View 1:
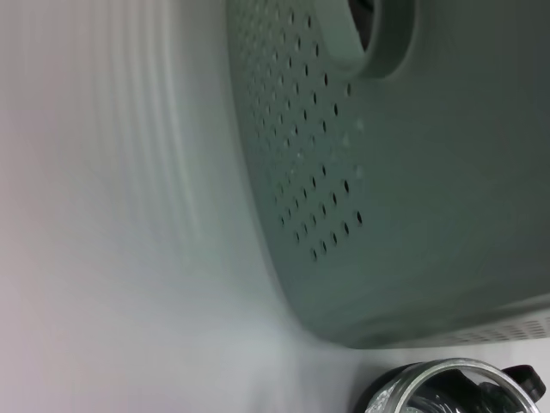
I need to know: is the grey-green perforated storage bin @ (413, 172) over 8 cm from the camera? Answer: Yes.
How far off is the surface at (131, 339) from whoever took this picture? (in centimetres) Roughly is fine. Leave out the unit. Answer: 22
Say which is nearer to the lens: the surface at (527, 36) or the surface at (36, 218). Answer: surface at (527, 36)
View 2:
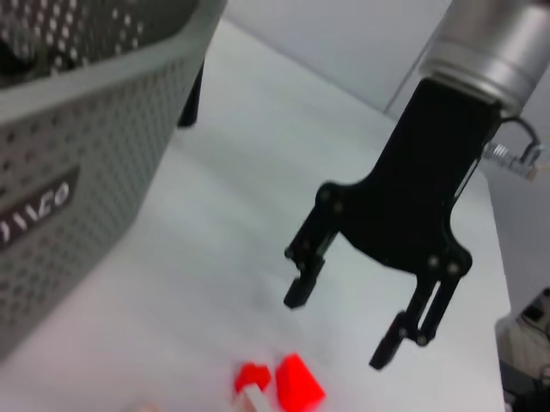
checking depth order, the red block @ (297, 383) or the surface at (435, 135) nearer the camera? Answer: surface at (435, 135)
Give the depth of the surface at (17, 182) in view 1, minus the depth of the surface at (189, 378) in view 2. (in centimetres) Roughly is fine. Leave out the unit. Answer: -7
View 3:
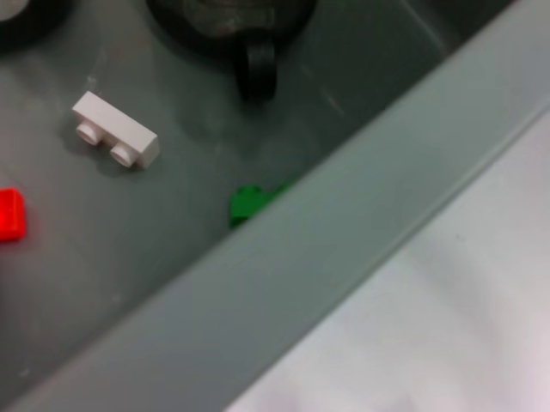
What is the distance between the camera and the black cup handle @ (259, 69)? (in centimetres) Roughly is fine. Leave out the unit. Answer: 20
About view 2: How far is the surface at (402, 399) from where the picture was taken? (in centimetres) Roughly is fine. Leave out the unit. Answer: 36
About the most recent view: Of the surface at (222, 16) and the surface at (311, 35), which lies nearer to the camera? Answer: surface at (222, 16)
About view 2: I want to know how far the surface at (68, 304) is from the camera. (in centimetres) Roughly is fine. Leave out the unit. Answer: 30
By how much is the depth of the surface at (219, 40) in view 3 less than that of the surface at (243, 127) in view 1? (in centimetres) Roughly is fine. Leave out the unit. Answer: 5
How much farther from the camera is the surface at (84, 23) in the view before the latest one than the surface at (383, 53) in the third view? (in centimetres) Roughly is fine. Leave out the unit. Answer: 11
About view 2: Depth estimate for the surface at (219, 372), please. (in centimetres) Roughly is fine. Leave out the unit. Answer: 31
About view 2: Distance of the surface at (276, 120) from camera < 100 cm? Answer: Yes.
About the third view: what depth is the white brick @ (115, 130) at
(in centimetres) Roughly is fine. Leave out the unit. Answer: 20
